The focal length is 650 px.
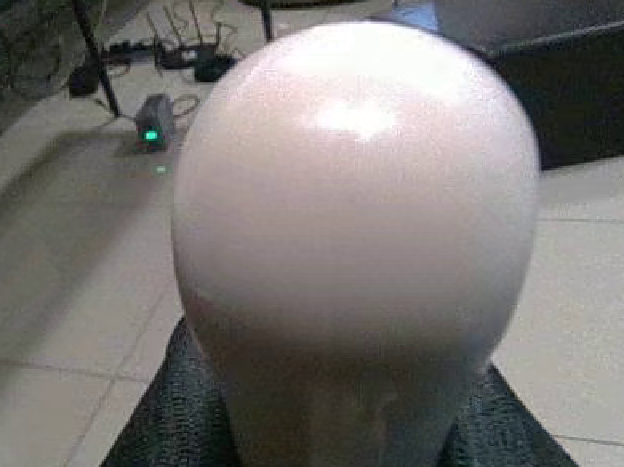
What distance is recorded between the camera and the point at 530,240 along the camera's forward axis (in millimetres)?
66

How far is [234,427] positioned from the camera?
59 mm

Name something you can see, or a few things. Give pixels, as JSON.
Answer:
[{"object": "broom handle", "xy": [356, 247]}]

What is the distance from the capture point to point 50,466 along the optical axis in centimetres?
93.6

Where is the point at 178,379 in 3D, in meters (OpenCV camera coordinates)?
(-0.014, 0.015, 0.067)

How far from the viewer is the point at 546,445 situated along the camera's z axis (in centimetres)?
7.0

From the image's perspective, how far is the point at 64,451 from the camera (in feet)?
3.131

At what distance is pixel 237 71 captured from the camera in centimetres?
6.7

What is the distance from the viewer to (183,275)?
0.063 meters

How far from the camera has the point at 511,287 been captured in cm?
6.4

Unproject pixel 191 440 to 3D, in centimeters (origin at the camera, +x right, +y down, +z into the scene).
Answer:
(-1.2, 2.0, 6.2)
